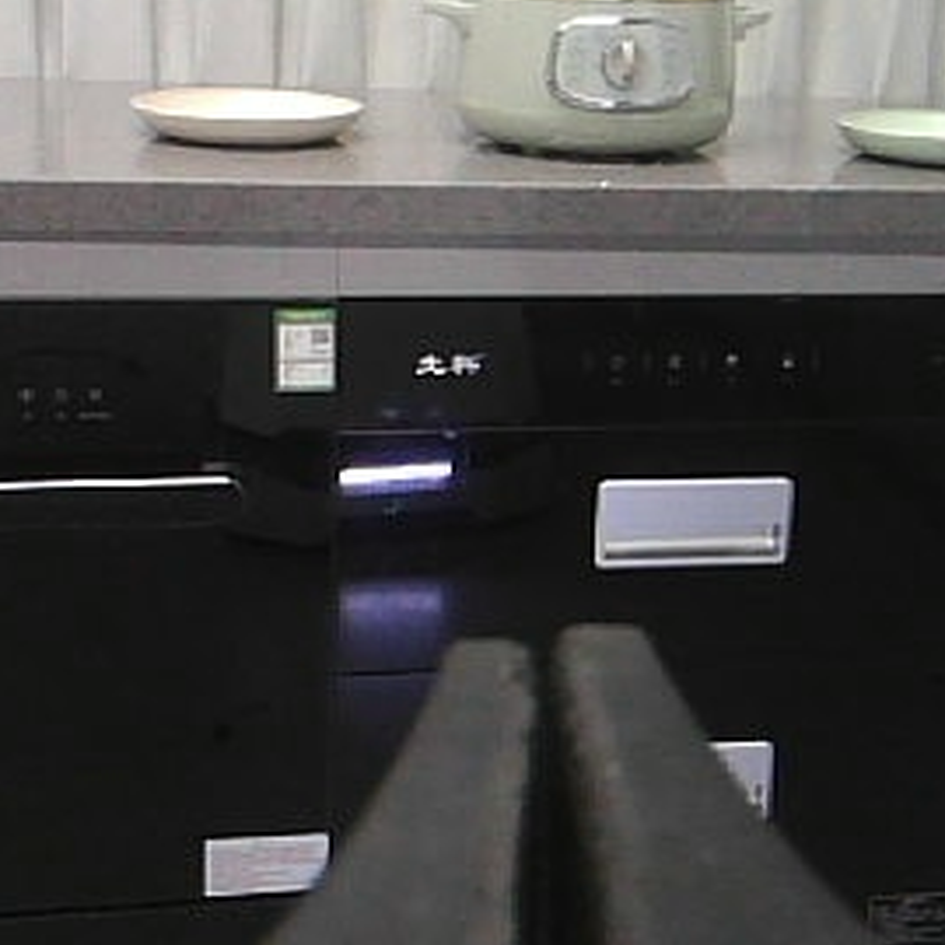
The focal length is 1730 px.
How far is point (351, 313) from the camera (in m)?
1.334
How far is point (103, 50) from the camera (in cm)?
187.3
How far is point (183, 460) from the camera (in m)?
1.339
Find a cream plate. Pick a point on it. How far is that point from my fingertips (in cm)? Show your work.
Where the fingertips would meet: at (538, 748), depth: about 12.0 cm
Cream plate: at (194, 110), depth: about 149.5 cm
Forward = object depth - fingertip depth = 149.5 - 12.0 = 137.5 cm
Right of the fingertips: about -29.3 cm
Down from the fingertips: about -20.6 cm
Distance = sqrt(forward^2 + right^2 + down^2) = sqrt(137.5^2 + (-29.3)^2 + (-20.6)^2) = 142.1 cm
